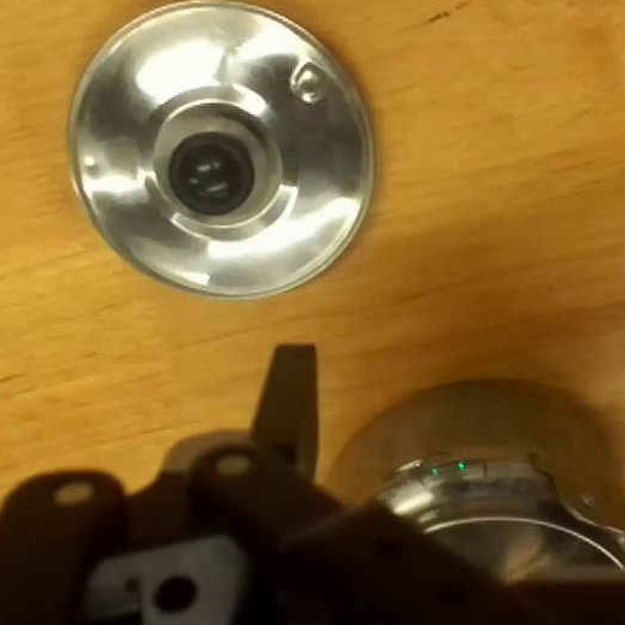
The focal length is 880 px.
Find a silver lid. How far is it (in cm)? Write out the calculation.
Pixel: (218, 134)
Endpoints: (70, 149), (372, 149)
Size in pixels = 372 − 70 = 302 px
Physical size ≈ 9.3 cm
Distance = focal length × physical size / size in pixels = 880 × 9.3 / 302 = 27.1 cm
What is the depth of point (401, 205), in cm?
29.1
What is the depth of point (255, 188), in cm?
27.0
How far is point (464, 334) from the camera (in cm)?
30.9
